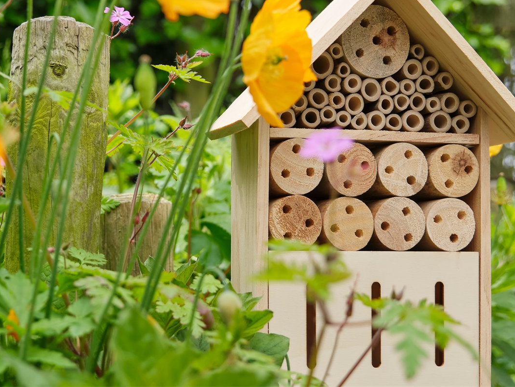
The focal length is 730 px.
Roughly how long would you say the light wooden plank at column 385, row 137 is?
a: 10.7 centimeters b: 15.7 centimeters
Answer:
b
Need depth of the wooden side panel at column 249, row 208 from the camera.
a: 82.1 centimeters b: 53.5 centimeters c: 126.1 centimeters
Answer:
b
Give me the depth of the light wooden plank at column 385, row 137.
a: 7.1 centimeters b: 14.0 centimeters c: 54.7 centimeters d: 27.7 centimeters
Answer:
c
